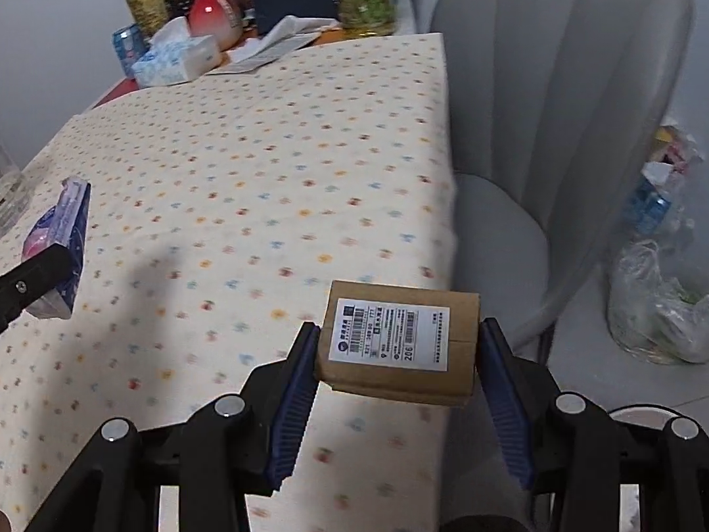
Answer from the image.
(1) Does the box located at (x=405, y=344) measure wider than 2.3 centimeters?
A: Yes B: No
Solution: A
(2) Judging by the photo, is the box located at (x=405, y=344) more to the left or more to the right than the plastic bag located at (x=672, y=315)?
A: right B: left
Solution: B
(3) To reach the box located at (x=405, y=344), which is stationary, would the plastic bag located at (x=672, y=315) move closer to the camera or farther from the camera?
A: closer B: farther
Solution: A
